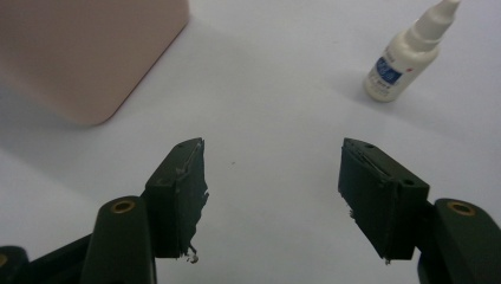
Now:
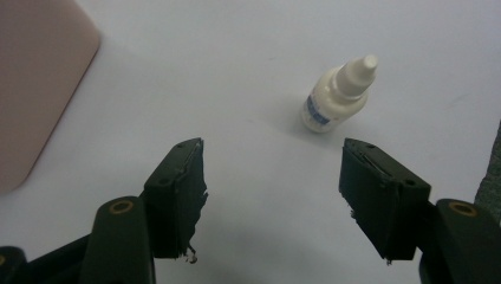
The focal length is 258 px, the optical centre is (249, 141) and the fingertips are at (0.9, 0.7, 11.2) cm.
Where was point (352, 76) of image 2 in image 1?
[435, 14]
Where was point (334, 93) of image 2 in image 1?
[412, 39]
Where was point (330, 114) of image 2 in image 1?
[404, 64]
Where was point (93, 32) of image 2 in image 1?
[186, 10]
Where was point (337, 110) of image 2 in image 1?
[413, 58]
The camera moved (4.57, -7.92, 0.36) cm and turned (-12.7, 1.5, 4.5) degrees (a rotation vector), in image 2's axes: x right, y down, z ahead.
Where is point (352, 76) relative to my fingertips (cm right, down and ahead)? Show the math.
Same point in image 1: (435, 14)
Lens distortion: small
With the camera's turn undone = (435, 14) rotated by (12.7, -1.5, -4.5) degrees = (439, -81)
Parallax in y = -81 − 76 = -157 px
Pixels from centre = -81 − 141 = -222 px
Depth = (focal length × move down − pixels from centre × move ahead) / parallax = (258 × (-7.92) − (-222) × 0.36) / (-157) = (-2043.36 − (-79.92)) / (-157) = -1963.44 / (-157) = 12.5 cm
Right of the camera = (x − centre x) × depth / focal length = (352 − 249) × 12.5 / 258 = 5.0 cm
Down from the camera = (y − centre y) × depth / focal length = (76 − 141) × 12.5 / 258 = -3.1 cm
From the fingertips = (right, down, depth) − fingertips = (5.0, -3.1, 12.5) − (0.9, 0.7, 11.2) = (4.1, -3.8, 1.3) cm
Is that point where the fingertips would close? no
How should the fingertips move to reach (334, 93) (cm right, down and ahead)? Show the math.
Same point in image 1: (412, 39)
Lens distortion: small
With the camera's turn undone = (412, 39) rotated by (12.7, -1.5, -4.5) degrees = (411, -47)
Parallax in y = -47 − 93 = -140 px
Pixels from centre = -47 − 141 = -188 px
Depth = (focal length × move down − pixels from centre × move ahead) / parallax = (258 × (-7.92) − (-188) × 0.36) / (-140) = (-2043.36 − (-67.68)) / (-140) = -1975.68 / (-140) = 14.1 cm
Right of the camera = (x − centre x) × depth / focal length = (334 − 249) × 14.1 / 258 = 4.6 cm
Down from the camera = (y − centre y) × depth / focal length = (93 − 141) × 14.1 / 258 = -2.6 cm
From the fingertips = (right, down, depth) − fingertips = (4.6, -2.6, 14.1) − (0.9, 0.7, 11.2) = (3.7, -3.3, 2.9) cm
Is that point where the fingertips would close? no
